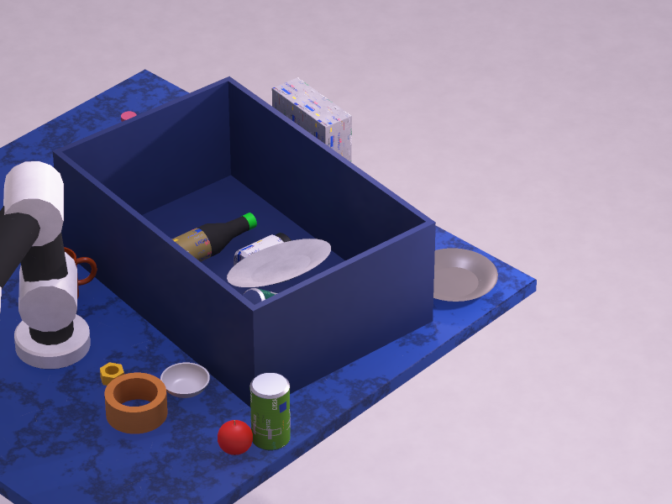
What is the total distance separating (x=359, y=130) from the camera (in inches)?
256.68

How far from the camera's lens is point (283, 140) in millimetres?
4668

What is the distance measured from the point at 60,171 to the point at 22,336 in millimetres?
330

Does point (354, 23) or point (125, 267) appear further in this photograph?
point (354, 23)

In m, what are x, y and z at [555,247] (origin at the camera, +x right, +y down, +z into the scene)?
(0.534, -0.011, 6.116)

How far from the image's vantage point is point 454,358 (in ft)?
18.948

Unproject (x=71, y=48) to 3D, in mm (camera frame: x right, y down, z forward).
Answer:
(-718, -554, 6838)

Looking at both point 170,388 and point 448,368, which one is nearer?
point 170,388

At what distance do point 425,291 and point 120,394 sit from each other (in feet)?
1.885

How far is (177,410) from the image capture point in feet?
14.174

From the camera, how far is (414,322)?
448.4cm

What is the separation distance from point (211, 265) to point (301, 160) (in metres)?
0.255

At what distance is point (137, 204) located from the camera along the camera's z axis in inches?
186.98

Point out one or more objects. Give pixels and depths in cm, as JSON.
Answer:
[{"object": "plate", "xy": [279, 263], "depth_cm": 450.3}, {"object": "bowl", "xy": [185, 380], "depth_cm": 437.9}]

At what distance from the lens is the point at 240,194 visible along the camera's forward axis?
15.830 ft

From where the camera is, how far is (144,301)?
4.498 metres

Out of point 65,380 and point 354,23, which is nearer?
point 65,380

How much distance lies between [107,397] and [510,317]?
1.810 m
